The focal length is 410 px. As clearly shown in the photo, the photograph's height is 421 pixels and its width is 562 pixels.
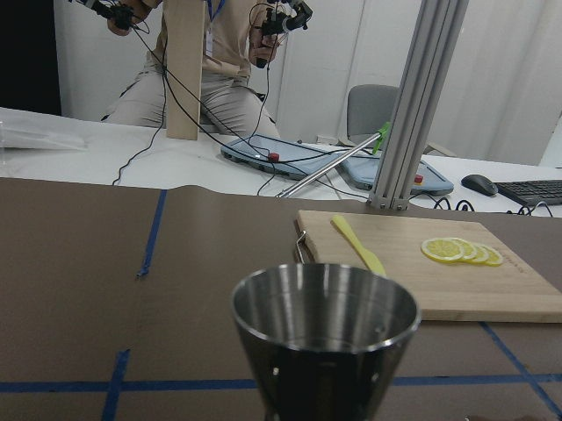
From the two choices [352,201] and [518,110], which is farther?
[518,110]

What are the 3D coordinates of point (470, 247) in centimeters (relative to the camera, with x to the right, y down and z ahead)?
(27.7, 5.1, 59.9)

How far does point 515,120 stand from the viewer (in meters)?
2.423

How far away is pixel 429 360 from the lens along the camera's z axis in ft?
1.377

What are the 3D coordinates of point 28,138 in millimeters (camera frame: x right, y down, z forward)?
(-614, -182, 989)

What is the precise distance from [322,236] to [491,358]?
10.00 inches

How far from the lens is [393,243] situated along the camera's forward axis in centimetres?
59.9

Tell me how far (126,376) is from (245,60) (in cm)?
152.4

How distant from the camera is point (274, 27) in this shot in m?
1.253

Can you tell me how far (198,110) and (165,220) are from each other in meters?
0.712

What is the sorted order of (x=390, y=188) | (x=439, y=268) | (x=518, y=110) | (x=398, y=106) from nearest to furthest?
(x=439, y=268)
(x=398, y=106)
(x=390, y=188)
(x=518, y=110)

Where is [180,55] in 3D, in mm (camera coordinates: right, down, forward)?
(-285, -445, 1154)

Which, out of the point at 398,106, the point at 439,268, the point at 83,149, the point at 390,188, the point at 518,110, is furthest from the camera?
the point at 518,110

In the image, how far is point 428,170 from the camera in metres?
1.242

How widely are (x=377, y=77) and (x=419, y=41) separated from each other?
2151mm

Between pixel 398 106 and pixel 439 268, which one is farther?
pixel 398 106

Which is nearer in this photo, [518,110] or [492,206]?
[492,206]

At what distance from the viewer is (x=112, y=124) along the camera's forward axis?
4.208ft

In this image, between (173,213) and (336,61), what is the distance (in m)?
2.208

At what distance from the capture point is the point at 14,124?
98.0cm

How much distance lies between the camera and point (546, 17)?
7.274 feet

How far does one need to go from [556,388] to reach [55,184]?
71.2cm

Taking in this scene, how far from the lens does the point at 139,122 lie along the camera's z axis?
140.9cm
